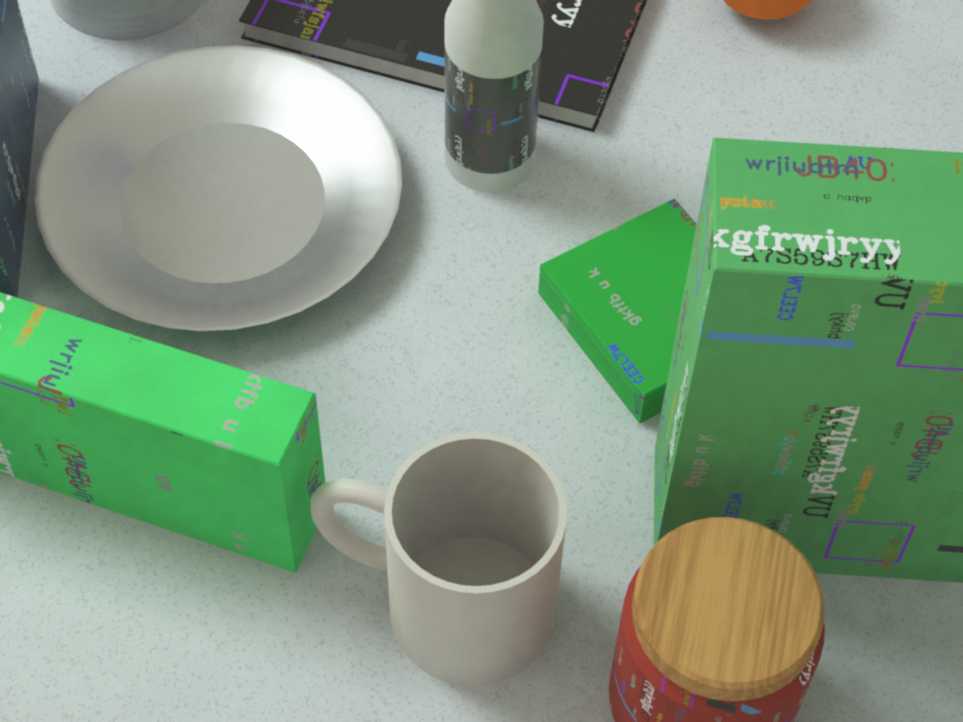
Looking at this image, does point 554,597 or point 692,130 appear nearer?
point 554,597

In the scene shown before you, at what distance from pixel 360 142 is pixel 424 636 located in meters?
0.29

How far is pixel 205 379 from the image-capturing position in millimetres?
748

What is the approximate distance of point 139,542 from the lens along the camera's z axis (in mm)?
813

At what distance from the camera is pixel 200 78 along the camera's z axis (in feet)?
3.11

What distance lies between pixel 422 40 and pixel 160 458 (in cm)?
31.3

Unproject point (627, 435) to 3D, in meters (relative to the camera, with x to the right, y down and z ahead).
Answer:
(0.068, 0.035, 0.849)

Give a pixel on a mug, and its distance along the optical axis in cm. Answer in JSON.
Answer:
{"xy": [463, 538], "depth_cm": 81.3}

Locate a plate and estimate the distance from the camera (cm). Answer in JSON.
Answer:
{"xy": [218, 188], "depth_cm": 92.1}

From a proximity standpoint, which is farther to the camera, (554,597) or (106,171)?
(106,171)

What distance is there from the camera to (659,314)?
856 millimetres

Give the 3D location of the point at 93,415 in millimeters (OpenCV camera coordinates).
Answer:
(-160, 23, 749)

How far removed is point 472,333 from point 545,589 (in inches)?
7.25

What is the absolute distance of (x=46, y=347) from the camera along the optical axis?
755 millimetres

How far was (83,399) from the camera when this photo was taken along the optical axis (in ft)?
2.43

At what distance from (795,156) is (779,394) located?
0.306ft

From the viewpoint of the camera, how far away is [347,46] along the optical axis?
3.157 ft

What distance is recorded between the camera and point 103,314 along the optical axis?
0.88 metres

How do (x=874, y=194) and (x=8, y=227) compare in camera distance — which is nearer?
(x=874, y=194)
